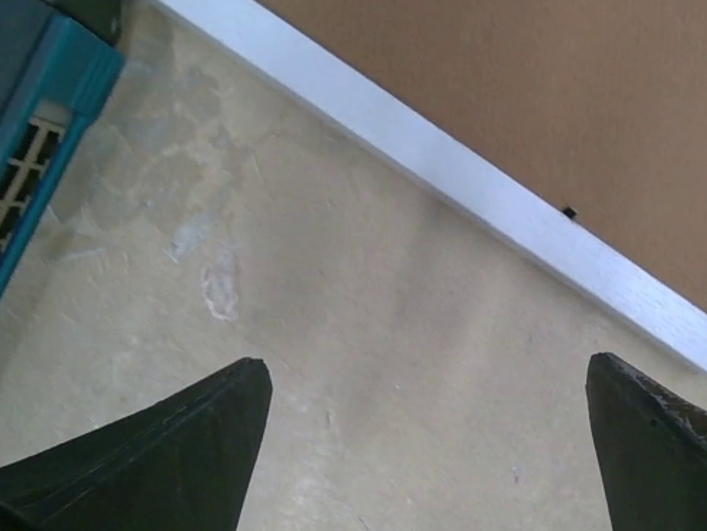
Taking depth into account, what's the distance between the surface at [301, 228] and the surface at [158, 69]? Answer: 76 millimetres
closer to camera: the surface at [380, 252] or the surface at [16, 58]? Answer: the surface at [16, 58]
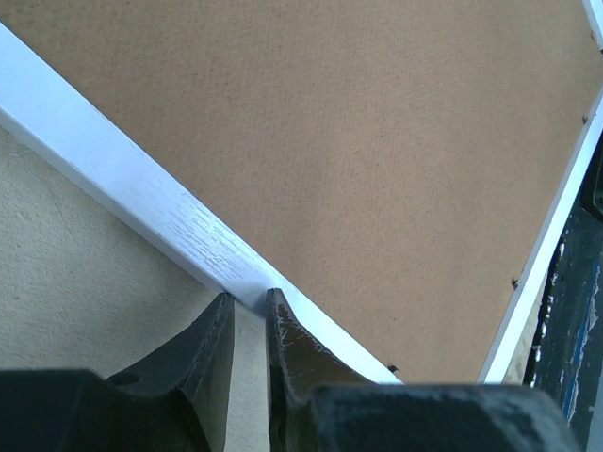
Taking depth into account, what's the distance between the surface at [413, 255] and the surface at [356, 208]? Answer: 49 millimetres
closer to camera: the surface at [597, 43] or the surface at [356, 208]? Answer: the surface at [356, 208]
